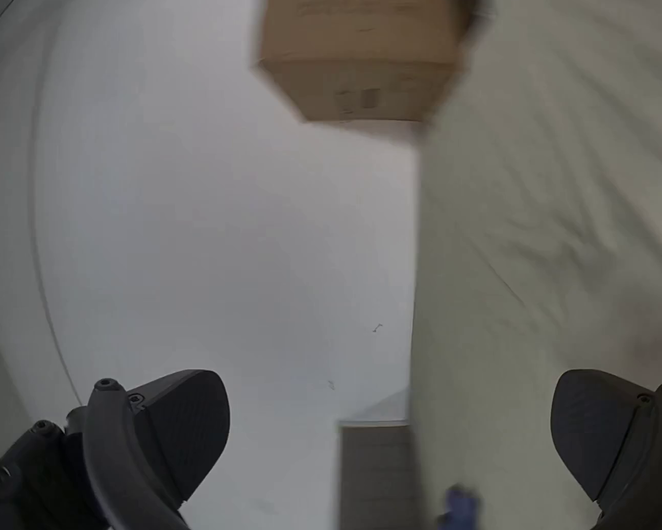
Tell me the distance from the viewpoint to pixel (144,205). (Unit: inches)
50.8 inches
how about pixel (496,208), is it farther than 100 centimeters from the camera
no
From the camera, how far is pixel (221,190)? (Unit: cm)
123.5 centimeters
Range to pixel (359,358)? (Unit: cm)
137.7 centimeters
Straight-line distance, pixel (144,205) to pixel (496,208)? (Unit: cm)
152.3 centimeters
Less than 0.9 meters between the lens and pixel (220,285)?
no
